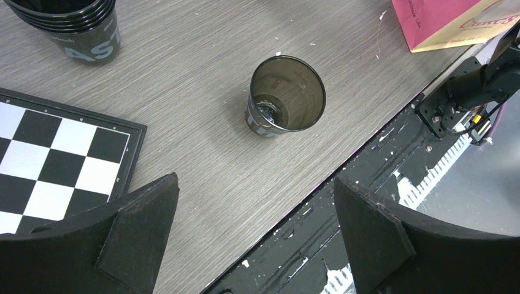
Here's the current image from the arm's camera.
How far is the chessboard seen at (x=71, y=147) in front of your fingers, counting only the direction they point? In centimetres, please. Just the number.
10.2
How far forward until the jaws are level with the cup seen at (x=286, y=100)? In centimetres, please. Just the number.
19.7
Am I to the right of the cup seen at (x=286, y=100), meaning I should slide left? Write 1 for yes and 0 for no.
0
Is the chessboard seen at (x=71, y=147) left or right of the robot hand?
left
